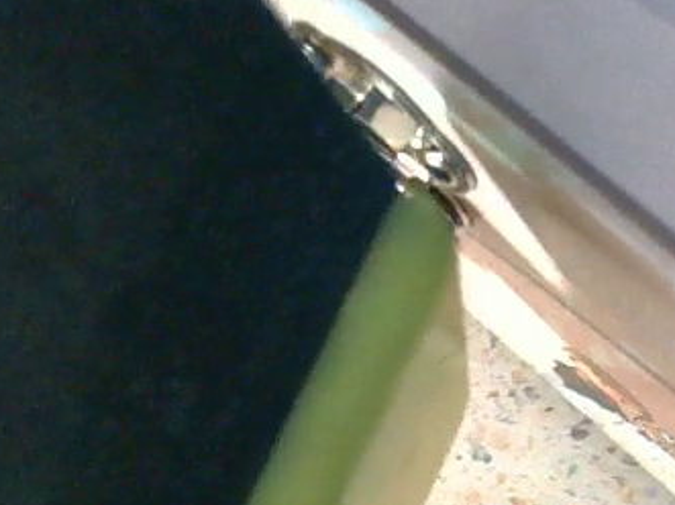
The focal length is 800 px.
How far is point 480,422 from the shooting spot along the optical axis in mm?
152

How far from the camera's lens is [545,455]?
0.149 metres

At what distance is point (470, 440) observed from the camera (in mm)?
152

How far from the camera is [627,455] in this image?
0.483 feet

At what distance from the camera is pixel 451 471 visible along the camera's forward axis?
151mm
